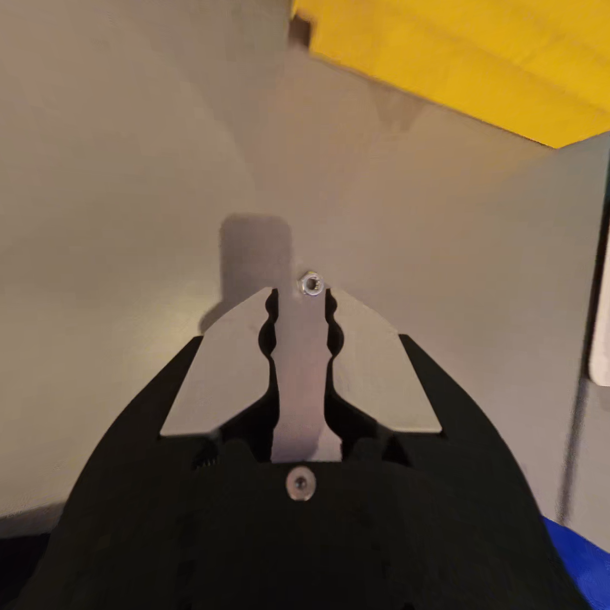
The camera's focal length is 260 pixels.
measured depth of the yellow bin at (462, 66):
7 in.
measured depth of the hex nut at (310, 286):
8 in.
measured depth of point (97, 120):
6 in.
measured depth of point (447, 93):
8 in.
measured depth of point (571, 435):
12 in.
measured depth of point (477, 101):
8 in.
